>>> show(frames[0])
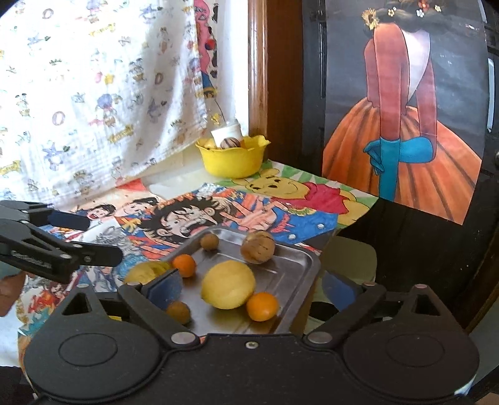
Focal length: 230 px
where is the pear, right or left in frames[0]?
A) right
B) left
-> B
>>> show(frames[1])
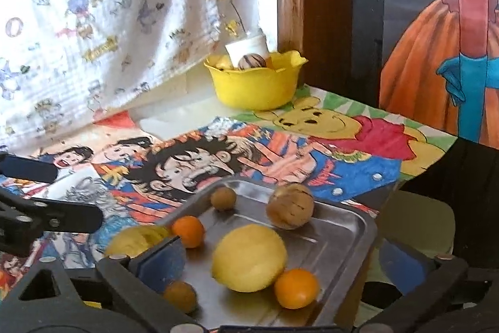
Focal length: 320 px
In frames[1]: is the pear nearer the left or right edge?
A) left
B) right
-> A
